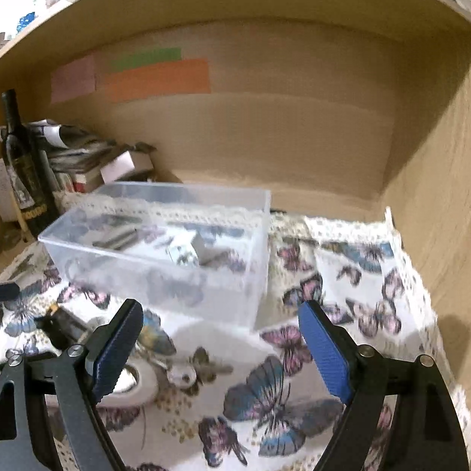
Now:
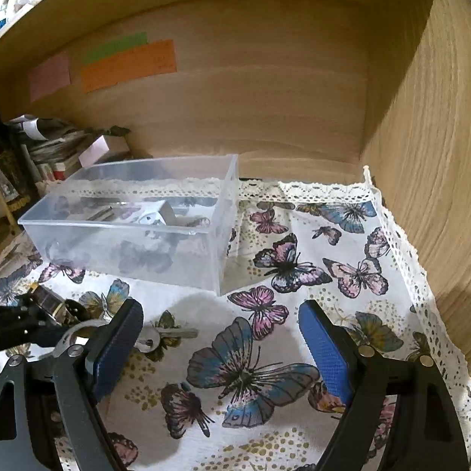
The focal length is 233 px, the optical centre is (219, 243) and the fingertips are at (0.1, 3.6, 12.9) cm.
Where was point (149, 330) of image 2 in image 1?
[184, 366]
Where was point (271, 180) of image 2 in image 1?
[296, 214]
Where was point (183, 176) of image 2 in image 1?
[209, 203]
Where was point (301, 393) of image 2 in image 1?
[327, 424]
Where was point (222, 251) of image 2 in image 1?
[254, 288]
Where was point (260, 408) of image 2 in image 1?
[293, 438]
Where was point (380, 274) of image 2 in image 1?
[395, 314]
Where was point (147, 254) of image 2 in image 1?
[176, 285]
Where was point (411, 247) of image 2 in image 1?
[425, 291]
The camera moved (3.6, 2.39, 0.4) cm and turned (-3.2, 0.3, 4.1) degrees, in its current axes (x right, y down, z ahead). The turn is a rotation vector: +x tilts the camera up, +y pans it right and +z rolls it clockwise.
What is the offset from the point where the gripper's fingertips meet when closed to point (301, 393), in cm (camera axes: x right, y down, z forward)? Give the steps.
In image 1: (327, 424)
Lens distortion: too large to triangulate
Depth by eye ≈ 13.1 cm
Right of the camera ≈ 5.7 cm
Down from the camera ≈ 10.4 cm
Offset = (right, down, depth) − fingertips = (5.7, 10.4, 13.1) − (0.1, 3.6, 12.9) = (5.6, 6.8, 0.2) cm
Between the fingers? no
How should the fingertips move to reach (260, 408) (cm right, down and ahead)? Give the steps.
In image 1: (293, 438)
Lens distortion: too large to triangulate
Depth by eye ≈ 12.8 cm
Right of the camera ≈ 2.8 cm
Down from the camera ≈ 11.2 cm
Offset = (right, down, depth) − fingertips = (2.8, 11.2, 12.8) − (0.1, 3.6, 12.9) = (2.7, 7.6, -0.1) cm
Between the fingers? no
